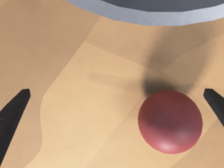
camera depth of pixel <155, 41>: 138 mm
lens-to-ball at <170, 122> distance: 130 mm
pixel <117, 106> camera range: 166 mm
